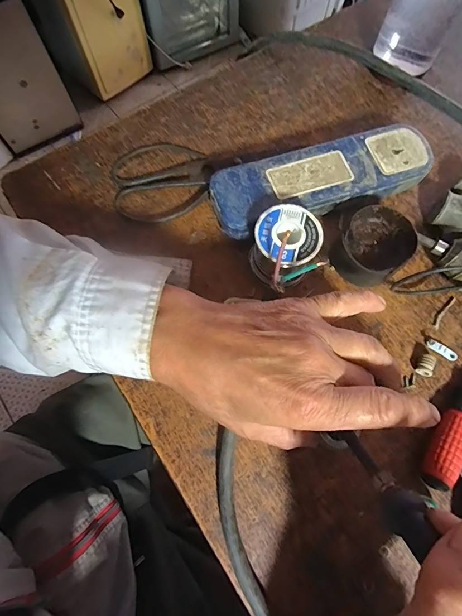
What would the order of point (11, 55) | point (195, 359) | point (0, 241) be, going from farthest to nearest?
1. point (11, 55)
2. point (0, 241)
3. point (195, 359)

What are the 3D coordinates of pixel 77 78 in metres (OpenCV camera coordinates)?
(-0.624, -0.932, 1.347)

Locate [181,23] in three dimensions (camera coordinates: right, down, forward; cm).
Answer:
(-19.5, -111.3, 129.8)

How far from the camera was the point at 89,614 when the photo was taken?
357 millimetres

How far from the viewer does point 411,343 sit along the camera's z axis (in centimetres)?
28.2

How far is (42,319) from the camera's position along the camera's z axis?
0.205 meters

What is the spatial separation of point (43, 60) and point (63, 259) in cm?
112.9

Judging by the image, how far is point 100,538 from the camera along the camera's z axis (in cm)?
39.1

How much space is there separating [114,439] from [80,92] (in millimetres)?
1514

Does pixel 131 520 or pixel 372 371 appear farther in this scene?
pixel 131 520

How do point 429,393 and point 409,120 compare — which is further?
point 409,120

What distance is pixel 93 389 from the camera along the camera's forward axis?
21.05 inches

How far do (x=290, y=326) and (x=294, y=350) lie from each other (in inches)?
0.71

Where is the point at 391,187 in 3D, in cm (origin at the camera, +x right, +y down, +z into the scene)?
(14.4, -10.9, 29.9)

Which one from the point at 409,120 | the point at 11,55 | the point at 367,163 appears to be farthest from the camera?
the point at 11,55

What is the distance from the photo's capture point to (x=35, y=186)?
31.3 cm

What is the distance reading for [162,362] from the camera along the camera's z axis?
0.196 meters

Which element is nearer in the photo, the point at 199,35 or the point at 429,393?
the point at 429,393

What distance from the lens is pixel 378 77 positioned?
37.0cm

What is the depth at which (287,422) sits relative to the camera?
181 mm

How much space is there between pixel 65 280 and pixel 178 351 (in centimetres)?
8.8

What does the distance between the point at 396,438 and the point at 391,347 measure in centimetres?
7.1

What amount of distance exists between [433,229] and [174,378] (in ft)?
0.900
